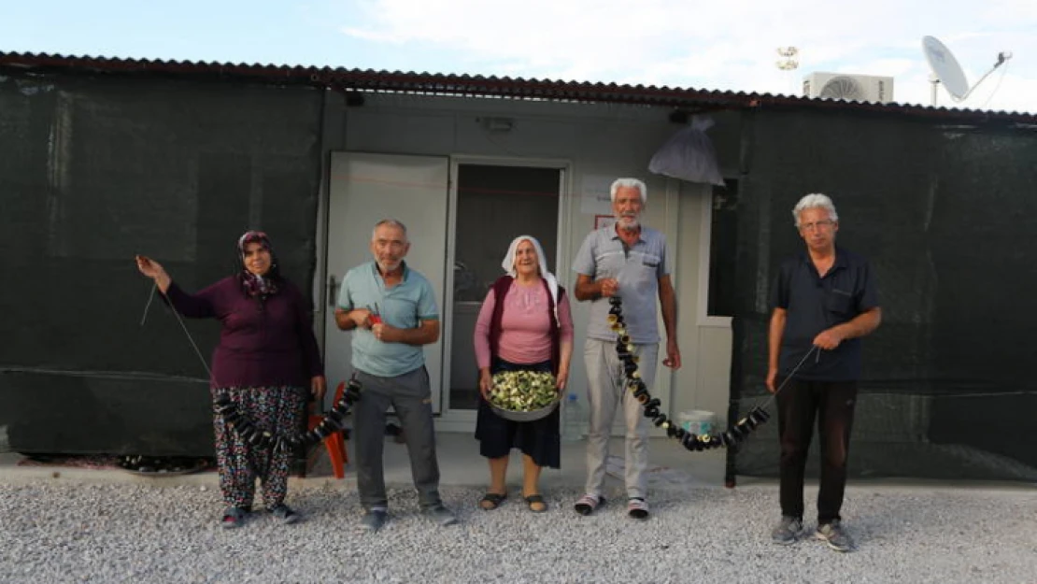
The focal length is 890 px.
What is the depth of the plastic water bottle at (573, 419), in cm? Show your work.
Opposite edges: (572, 392), (574, 440)
Physical size ≈ 37.2 cm
Size in the image = sqrt((574 - 572)^2 + (440 - 392)^2) = 48 px
Depth = focal length * physical size / size in the image = 890 * 37.2 / 48 = 689.8 cm
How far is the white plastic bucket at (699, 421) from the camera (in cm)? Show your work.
Opposite edges: (679, 422), (715, 422)
Physical size ≈ 26.8 cm
Size in the image = 715 - 679 = 36 px
Depth = focal length * physical size / size in the image = 890 * 26.8 / 36 = 662.6 cm
